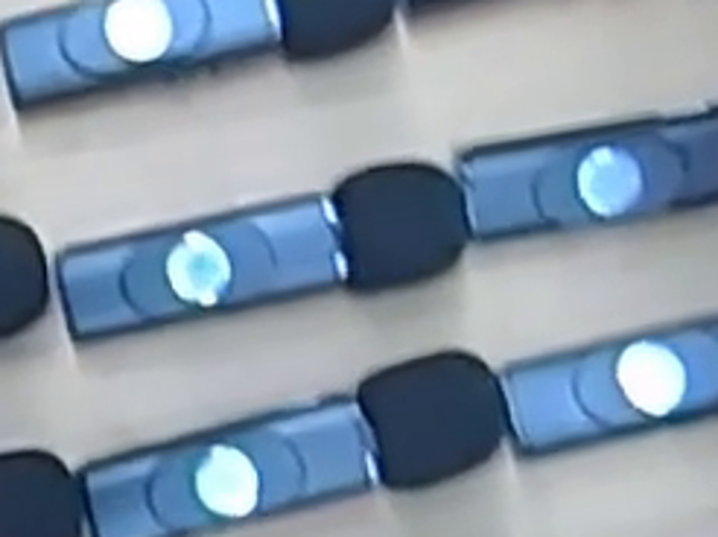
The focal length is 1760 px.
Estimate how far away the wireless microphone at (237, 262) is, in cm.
28.3
